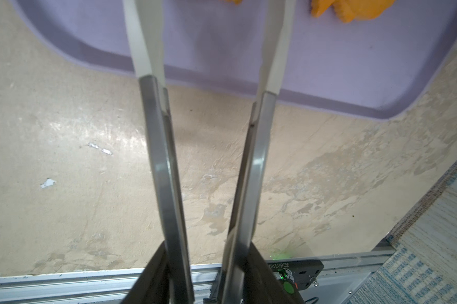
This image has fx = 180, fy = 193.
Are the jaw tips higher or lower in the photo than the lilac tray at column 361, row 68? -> Lower
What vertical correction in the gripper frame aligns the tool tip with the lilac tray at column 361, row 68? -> 0.08 meters up
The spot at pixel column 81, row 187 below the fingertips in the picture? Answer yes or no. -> No
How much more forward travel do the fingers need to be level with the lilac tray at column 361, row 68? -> Roughly 0.11 meters
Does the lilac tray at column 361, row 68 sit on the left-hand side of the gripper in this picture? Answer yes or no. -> No
